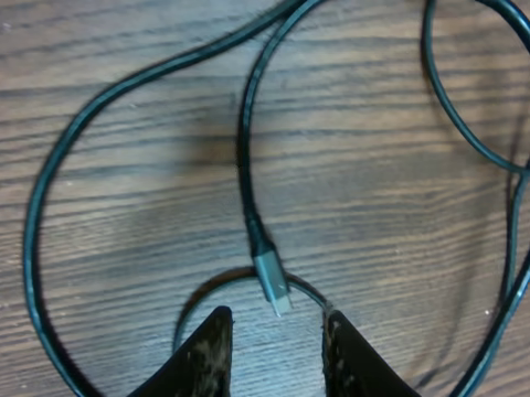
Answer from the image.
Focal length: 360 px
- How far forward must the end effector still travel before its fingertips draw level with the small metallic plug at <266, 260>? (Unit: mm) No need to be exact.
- 50mm
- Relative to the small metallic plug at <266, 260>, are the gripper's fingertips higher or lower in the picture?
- Lower
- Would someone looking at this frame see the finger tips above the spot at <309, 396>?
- Yes
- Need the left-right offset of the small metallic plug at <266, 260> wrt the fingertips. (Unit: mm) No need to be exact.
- Left 5mm
